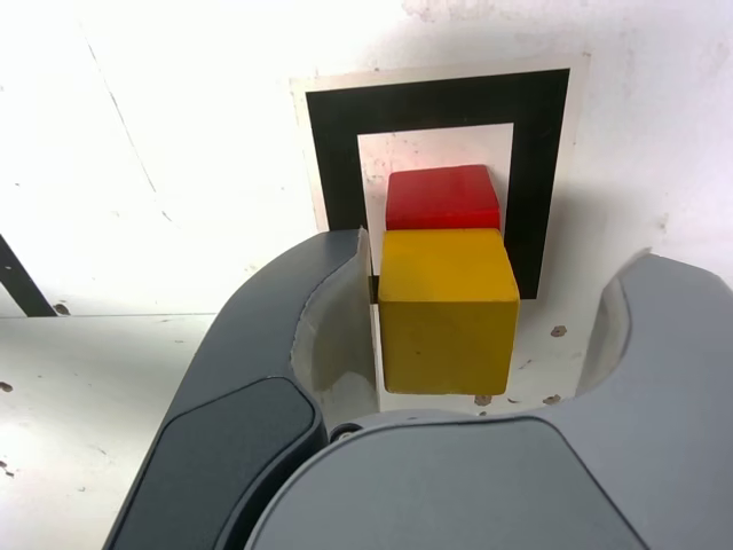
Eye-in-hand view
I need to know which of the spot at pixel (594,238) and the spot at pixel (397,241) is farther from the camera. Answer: The spot at pixel (594,238)
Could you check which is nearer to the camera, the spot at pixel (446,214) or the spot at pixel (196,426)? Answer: The spot at pixel (196,426)
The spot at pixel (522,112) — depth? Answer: 0.170 metres
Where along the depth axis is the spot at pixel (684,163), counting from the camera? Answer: 0.176 metres
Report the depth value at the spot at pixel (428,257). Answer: 0.138 metres
